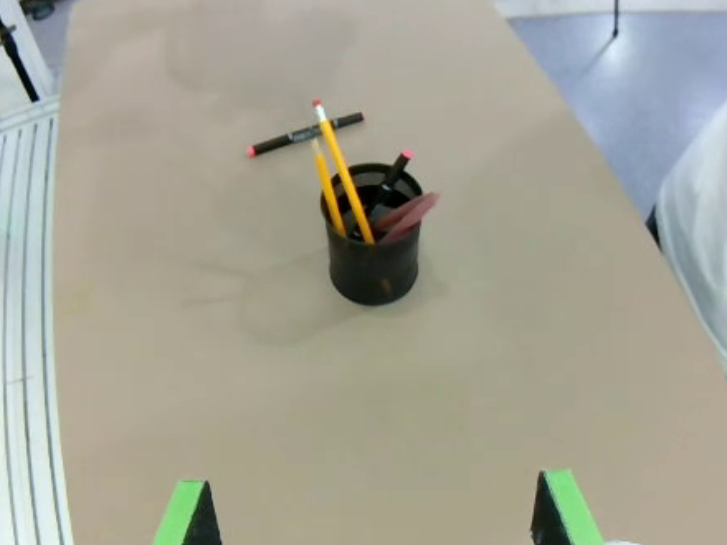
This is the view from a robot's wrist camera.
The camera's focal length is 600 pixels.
pixel column 210, row 293 range from camera: 0.548 meters.
the pencil at column 347, row 185 z-depth: 0.469 meters.
depth reading for the holder at column 375, row 248: 0.470 meters.
pixel column 157, row 461 distance from lens: 0.465 meters.
distance camera to pixel column 288, row 491: 0.451 meters.
which farther pixel column 342, row 484 or pixel column 25, row 37: Pixel column 25, row 37.
camera-to-pixel column 98, row 192 distance: 0.620 meters.
